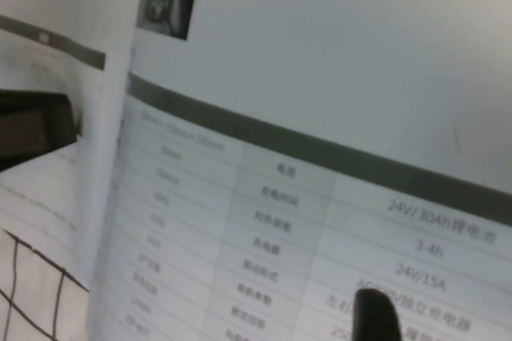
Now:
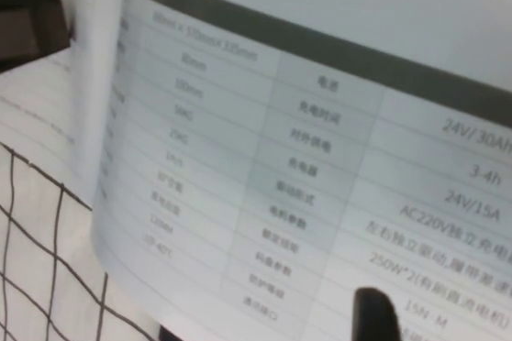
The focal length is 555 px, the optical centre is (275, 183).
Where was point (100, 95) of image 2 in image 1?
[99, 185]
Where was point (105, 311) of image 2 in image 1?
out of view
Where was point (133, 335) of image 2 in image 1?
out of view
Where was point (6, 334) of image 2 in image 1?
out of view
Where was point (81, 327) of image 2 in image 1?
out of view
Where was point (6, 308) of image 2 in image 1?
out of view
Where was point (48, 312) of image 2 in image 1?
out of view
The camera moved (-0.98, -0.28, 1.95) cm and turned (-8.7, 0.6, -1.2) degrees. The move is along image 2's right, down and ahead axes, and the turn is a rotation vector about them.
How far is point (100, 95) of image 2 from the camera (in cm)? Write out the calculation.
Same point in image 1: (99, 185)
Lens distortion: small
Without the rotation = (99, 185) rotated by (8.7, -0.6, 1.2) degrees = (91, 96)
Disparity in x = 91 - 100 = -9 px, too small to triangulate
Estimated depth ~ 23.2 cm
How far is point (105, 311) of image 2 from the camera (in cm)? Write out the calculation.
Same point in image 1: out of view, so can't triangulate
Estimated depth ~ 27.7 cm
